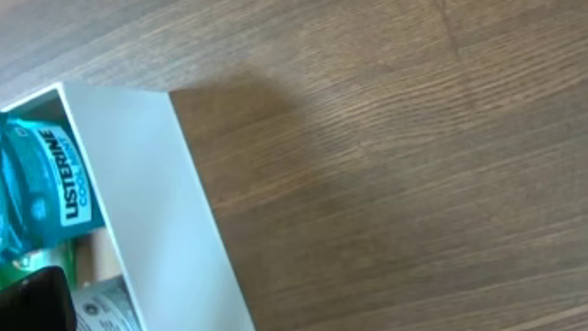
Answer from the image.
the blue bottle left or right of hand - Left.
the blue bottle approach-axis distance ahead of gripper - 14.5 centimetres.
